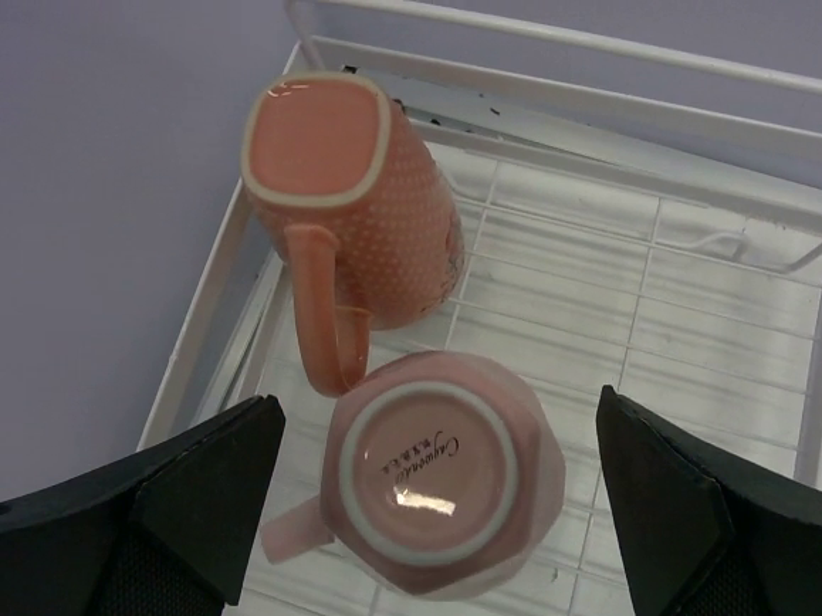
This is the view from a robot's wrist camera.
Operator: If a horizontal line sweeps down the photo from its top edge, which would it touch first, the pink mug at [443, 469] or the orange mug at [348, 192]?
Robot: the orange mug
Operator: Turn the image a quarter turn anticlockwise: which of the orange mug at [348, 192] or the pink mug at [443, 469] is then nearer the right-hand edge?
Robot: the pink mug
